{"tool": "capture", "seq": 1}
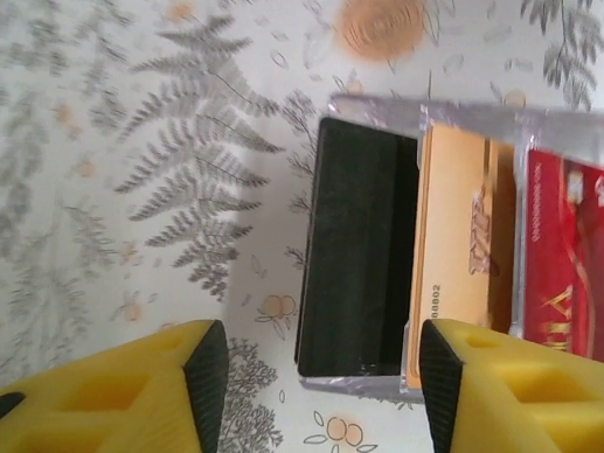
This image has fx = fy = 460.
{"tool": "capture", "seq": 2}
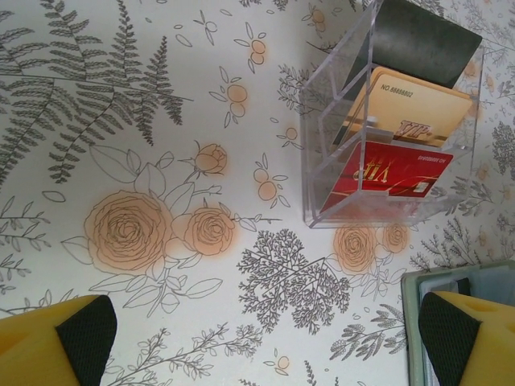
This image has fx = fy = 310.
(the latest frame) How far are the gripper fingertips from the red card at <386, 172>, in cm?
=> 13.4
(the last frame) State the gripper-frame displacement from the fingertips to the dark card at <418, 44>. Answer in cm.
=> 8.8 to the right, 7.1 up and 12.8 forward
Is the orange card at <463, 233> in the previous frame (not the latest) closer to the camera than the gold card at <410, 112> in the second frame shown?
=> yes
